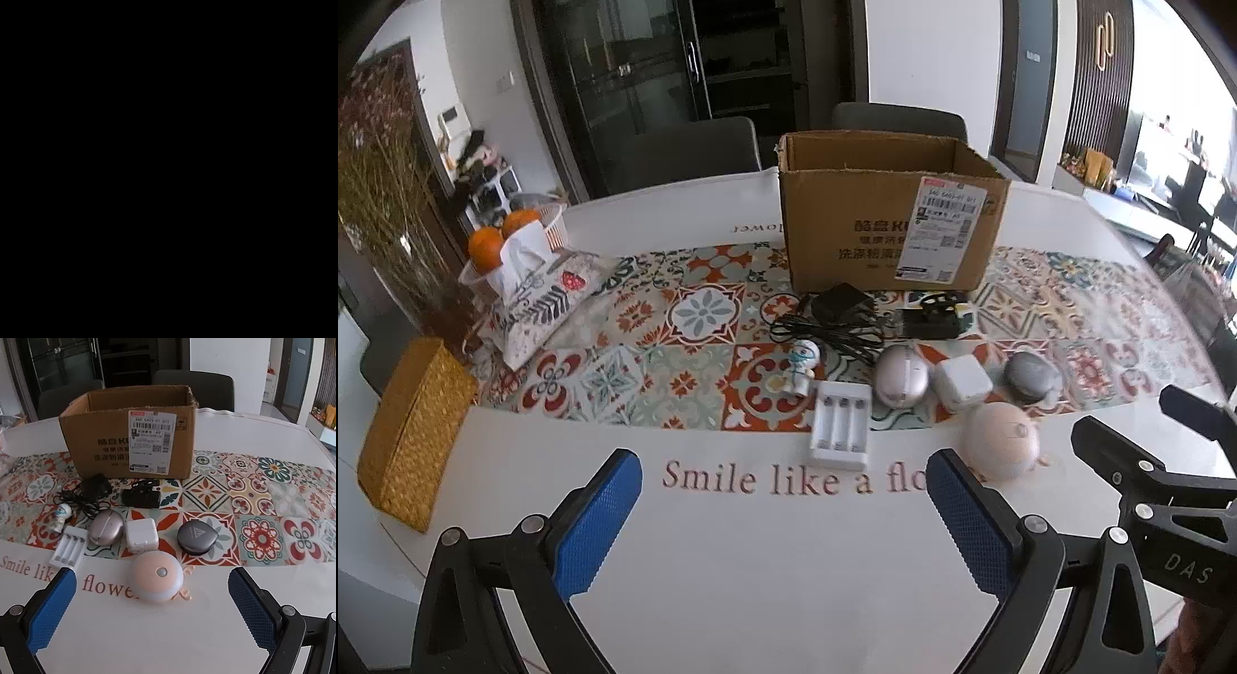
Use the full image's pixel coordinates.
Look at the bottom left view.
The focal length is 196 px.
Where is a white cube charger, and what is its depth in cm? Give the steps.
Position in the image: (141, 537)
Edge pixels: (126, 538), (157, 533)
Size in pixels = √((157 - 126)² + (538 - 533)²) = 31 px
Actual size ≈ 4.4 cm
Depth = focal length × actual size / size in pixels = 196 × 4.4 / 31 = 27.8 cm
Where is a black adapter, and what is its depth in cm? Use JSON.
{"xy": [95, 486], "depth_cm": 34.4}
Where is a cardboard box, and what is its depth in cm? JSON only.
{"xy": [98, 447], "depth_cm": 33.4}
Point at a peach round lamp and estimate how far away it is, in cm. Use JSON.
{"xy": [157, 576], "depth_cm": 23.1}
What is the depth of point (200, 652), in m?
0.196
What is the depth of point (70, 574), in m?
0.104
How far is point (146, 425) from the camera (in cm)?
29.0
